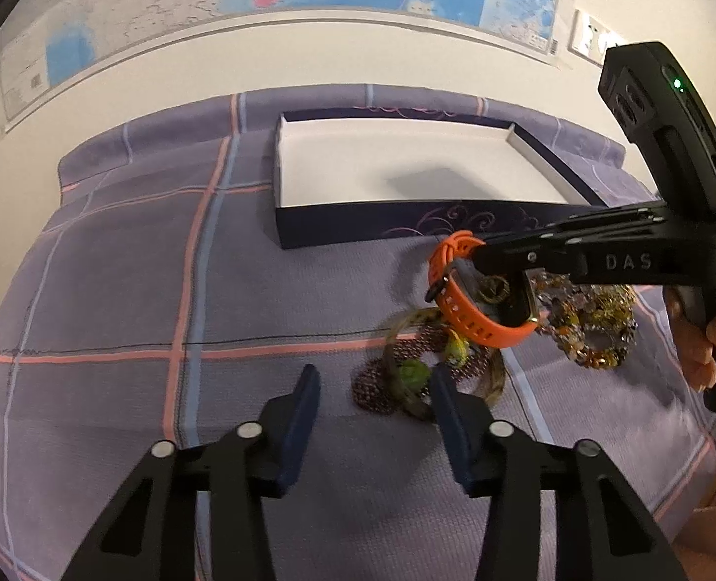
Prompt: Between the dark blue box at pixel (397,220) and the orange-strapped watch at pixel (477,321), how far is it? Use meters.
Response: The actual distance between the orange-strapped watch at pixel (477,321) and the dark blue box at pixel (397,220) is close to 0.088m.

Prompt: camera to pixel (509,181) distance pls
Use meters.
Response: Pixel (509,181) appears at a camera distance of 0.270m.

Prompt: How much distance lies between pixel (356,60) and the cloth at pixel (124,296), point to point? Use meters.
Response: Measured point to point, pixel (356,60) and the cloth at pixel (124,296) are 0.370m apart.

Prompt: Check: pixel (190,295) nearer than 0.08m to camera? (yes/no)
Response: No.

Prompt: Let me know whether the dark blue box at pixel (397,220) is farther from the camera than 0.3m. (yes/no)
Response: No.

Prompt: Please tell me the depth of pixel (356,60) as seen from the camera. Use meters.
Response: Pixel (356,60) appears at a camera distance of 0.313m.

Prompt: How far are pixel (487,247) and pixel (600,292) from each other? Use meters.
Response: The distance separating pixel (487,247) and pixel (600,292) is roughly 0.091m.

